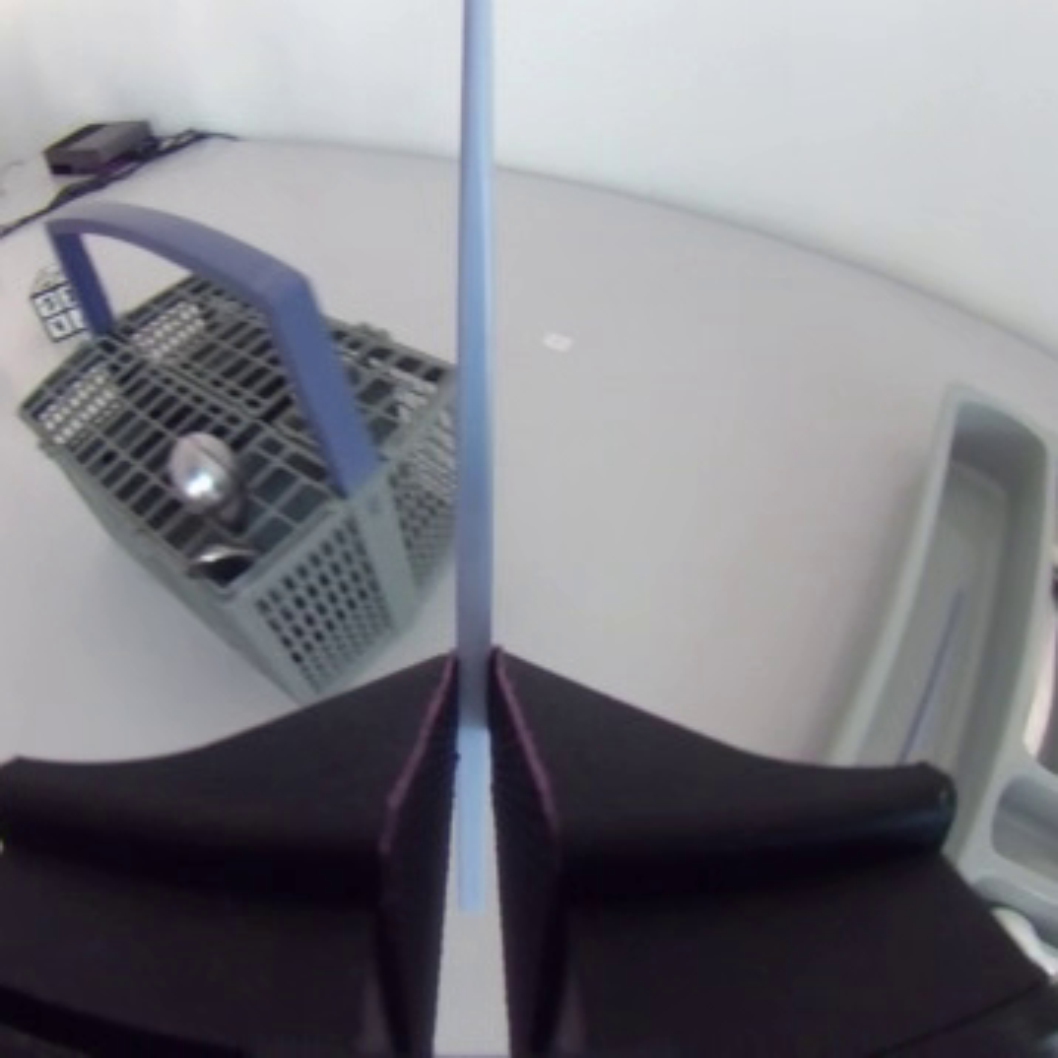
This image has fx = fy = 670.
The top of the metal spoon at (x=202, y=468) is 147mm above the work surface.
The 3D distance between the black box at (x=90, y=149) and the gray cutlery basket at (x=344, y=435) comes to 1034mm.
